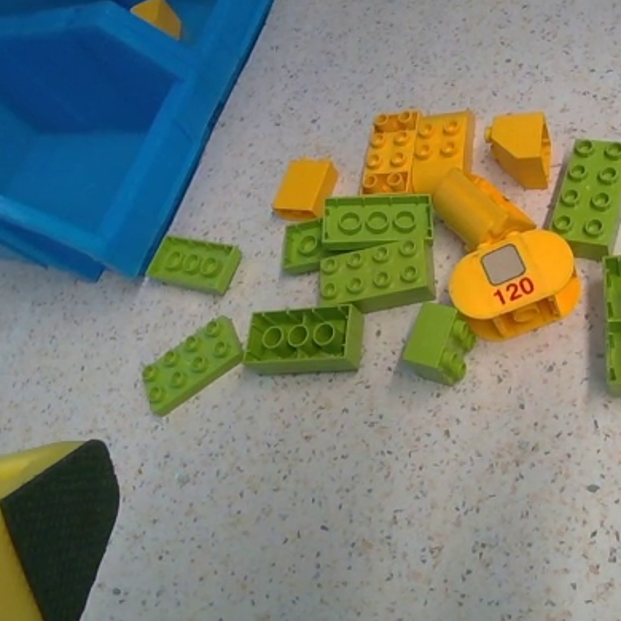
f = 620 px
Measured horizontally, which side edge of the photo is a shorter distance from the small green lego located at (188, 368): left or right? left
If the small green lego located at (188, 368) is dragged toward the green brick located at (591, 190), which side of the small green lego located at (188, 368) leads, right or left? right
To keep the green brick located at (591, 190) in view, which half of the photo should you cover, the left or right? left
